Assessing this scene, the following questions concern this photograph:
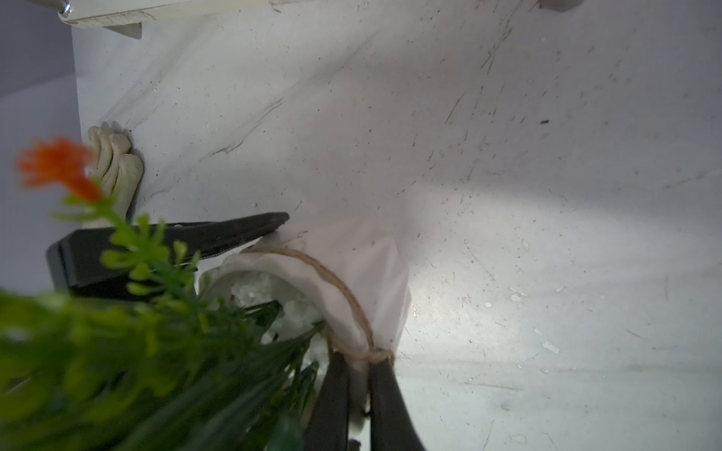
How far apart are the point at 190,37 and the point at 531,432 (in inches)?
18.67

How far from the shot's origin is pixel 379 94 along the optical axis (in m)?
0.201

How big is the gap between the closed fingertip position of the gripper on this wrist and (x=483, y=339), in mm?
138

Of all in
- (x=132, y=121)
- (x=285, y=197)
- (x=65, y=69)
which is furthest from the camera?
(x=65, y=69)

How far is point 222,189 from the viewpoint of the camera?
0.296 meters

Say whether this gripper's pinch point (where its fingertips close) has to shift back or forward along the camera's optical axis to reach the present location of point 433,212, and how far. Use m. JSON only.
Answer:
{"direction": "forward", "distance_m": 0.099}

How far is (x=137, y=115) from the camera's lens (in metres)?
0.355

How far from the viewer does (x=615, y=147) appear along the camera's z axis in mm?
145

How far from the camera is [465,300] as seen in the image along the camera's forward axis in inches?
7.55

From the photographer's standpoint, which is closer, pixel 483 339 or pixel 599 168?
pixel 599 168

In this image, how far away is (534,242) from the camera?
0.550ft

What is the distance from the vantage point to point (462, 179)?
18.2 cm

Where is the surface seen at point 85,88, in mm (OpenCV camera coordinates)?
(-444, -201, 414)

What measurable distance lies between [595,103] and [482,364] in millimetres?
177

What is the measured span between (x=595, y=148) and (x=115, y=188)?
0.544 meters

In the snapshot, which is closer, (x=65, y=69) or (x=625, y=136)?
(x=625, y=136)

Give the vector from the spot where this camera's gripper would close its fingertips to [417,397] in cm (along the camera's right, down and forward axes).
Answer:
(5.3, 9.3, 12.5)

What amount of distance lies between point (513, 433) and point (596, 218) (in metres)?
0.156

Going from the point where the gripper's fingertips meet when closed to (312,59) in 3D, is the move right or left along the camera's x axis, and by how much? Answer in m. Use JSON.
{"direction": "left", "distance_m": 0.039}

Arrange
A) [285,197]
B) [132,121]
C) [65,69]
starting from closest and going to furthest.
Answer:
[285,197], [132,121], [65,69]

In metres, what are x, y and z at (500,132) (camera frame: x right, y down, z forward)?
(0.096, -0.055, 0.168)

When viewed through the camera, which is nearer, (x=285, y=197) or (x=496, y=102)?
(x=496, y=102)

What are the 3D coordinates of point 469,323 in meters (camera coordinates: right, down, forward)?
(0.086, 0.073, 0.192)

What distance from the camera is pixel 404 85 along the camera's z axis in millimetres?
191

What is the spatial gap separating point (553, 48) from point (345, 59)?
0.142m

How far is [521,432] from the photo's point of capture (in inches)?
7.33

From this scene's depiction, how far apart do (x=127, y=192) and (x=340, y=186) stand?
13.86 inches
